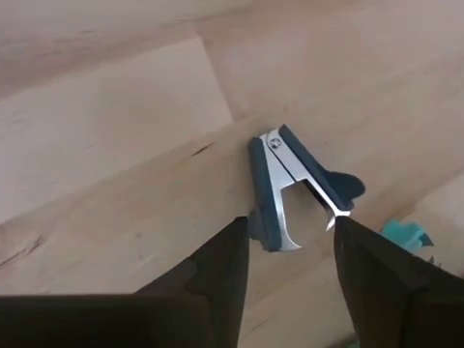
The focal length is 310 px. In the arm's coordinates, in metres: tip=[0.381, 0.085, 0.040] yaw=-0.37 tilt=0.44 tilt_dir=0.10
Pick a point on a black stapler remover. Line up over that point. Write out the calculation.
Black stapler remover: at (285, 165)
Spot straight below the gripper: (260, 207)
Error right in the picture ≈ 0.013 m
Error up in the picture ≈ 0.018 m
Picture right, in the arm's axes = (cos(yaw), sin(yaw)) = (cos(-0.37), sin(-0.37)) = (0.932, -0.362)
Picture up, in the arm's axes = (-sin(yaw), cos(yaw)) = (0.362, 0.932)
Move = error right * picture right + error up * picture up = 0.013 * (0.932, -0.362) + 0.018 * (0.362, 0.932) = (0.019, 0.012) m
New position = tip + move = (0.381, 0.085) + (0.019, 0.012) = (0.400, 0.097) m
Distance to move = sqrt(0.019^2 + 0.012^2) = 0.022 m
Lined up already (within 0.02 m)? 0.022 >= 0.02, so no
